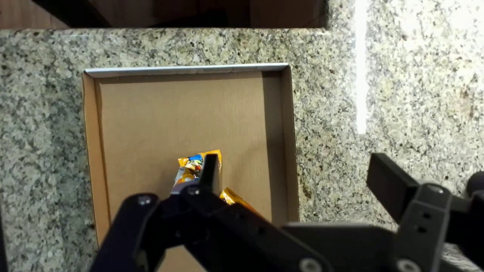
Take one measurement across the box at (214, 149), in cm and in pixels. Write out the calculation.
Physical span ≈ 32.7 cm
Edges: (88, 156), (294, 145)
Span in pixels = √((294 − 88)² + (156 − 145)²) = 206 px
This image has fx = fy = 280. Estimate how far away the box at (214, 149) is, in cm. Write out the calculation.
Depth = focal length × physical span / span in pixels = 280 × 32.7 / 206 = 44.4 cm
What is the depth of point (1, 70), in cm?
42.7
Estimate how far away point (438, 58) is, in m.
0.542
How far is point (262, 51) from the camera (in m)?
0.488
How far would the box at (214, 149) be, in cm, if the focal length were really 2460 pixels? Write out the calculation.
Depth = focal length × physical span / span in pixels = 2460 × 32.7 / 206 = 390.5 cm
